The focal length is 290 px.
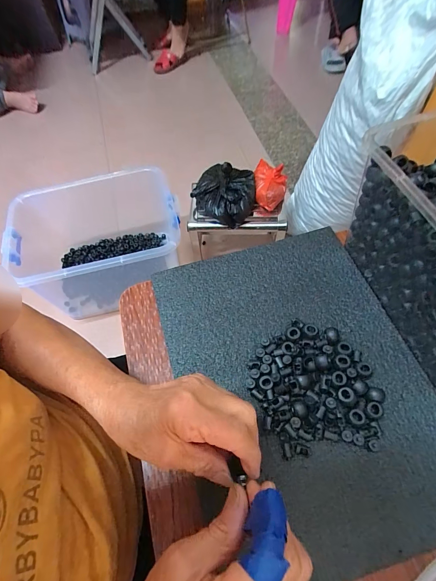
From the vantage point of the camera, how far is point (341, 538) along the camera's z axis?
22.7cm

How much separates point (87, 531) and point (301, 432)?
0.703 ft

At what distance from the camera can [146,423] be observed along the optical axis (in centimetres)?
19.5

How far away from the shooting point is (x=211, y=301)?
0.352 metres

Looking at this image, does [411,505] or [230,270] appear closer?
[411,505]

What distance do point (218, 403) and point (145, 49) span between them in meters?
2.472

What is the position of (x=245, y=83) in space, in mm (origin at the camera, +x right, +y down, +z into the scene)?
(148, -1145, 1743)

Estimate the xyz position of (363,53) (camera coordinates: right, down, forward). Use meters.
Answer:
(0.268, -0.433, 0.583)

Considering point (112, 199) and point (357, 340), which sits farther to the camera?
point (112, 199)

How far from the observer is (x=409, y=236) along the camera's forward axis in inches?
10.79

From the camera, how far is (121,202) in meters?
1.052

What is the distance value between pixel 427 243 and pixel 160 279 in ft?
0.913

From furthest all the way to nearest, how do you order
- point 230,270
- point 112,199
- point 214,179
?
point 112,199 > point 214,179 > point 230,270

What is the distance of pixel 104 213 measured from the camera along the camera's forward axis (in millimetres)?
1095

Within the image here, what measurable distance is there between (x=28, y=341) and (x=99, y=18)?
2249 millimetres

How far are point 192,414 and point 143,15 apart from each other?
291.2 centimetres

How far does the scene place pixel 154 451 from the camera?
194 mm

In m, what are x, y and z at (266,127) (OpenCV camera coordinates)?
(0.226, -0.759, 1.459)

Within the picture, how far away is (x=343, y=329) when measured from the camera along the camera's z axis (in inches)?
12.94

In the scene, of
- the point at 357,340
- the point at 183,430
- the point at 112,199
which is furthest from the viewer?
the point at 112,199

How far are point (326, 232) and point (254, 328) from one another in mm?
175

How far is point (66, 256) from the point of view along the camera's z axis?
3.476 ft
